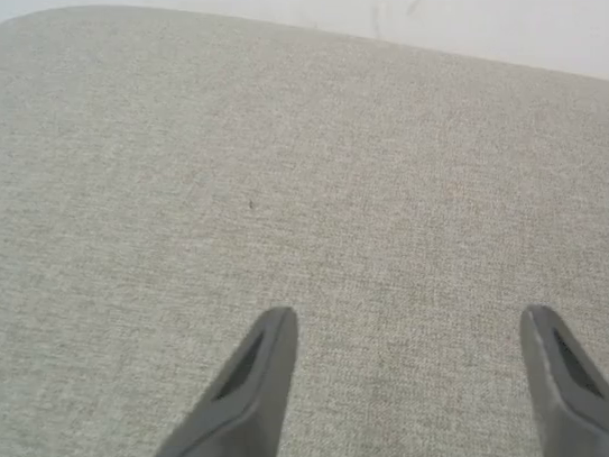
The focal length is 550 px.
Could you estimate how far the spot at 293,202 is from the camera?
Around 234 mm.
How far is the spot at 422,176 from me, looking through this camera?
Around 245 mm.
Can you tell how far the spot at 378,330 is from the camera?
Around 180 mm.
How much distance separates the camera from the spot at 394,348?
Around 174 mm.
